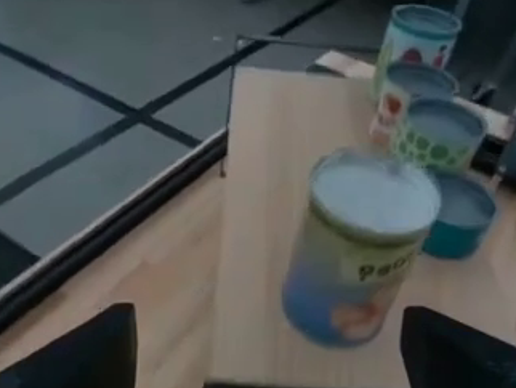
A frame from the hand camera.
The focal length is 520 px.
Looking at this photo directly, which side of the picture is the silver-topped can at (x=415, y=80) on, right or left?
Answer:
right
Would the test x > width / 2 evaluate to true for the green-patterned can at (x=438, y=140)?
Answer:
yes
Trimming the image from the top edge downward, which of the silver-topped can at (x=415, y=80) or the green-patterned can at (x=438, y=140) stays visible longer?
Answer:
the green-patterned can
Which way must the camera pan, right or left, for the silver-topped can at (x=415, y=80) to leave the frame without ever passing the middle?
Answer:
left
